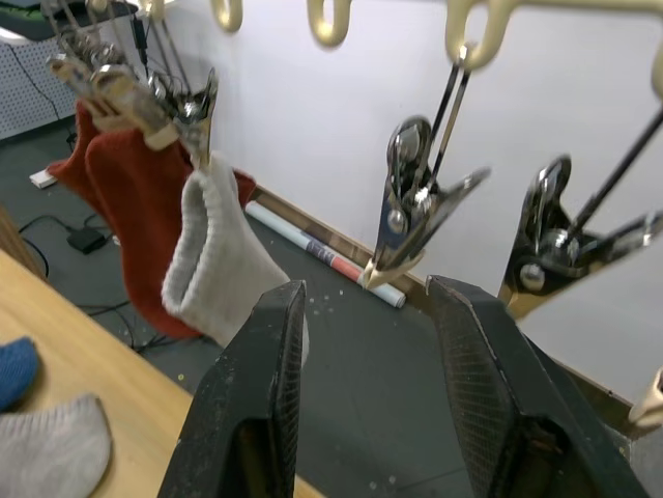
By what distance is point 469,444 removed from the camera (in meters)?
0.076

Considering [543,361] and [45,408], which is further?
[45,408]

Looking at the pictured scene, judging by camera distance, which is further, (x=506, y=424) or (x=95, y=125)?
(x=95, y=125)

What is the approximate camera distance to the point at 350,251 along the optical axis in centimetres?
126.2

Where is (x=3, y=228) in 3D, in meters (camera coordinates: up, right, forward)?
(0.019, -0.372, 0.450)

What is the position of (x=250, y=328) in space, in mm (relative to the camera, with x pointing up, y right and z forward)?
(-16, -16, 77)

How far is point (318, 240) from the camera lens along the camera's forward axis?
4.264 ft

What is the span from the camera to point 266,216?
132.9 centimetres

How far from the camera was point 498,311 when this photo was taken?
0.076 m

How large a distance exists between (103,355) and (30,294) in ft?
0.318

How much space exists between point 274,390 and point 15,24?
116.1 cm

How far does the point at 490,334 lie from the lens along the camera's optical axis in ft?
0.232

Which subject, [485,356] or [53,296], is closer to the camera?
[485,356]

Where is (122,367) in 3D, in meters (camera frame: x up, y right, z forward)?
(-0.094, -0.162, 0.309)

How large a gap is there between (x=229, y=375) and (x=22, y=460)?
284 mm

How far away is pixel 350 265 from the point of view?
124.0 centimetres

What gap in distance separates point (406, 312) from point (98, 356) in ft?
3.235

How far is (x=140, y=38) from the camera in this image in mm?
933

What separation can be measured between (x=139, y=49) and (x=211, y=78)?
3.031 ft

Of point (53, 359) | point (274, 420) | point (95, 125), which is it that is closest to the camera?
point (274, 420)

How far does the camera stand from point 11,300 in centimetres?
33.7

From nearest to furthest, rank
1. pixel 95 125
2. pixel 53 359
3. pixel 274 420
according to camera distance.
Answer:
pixel 274 420, pixel 95 125, pixel 53 359
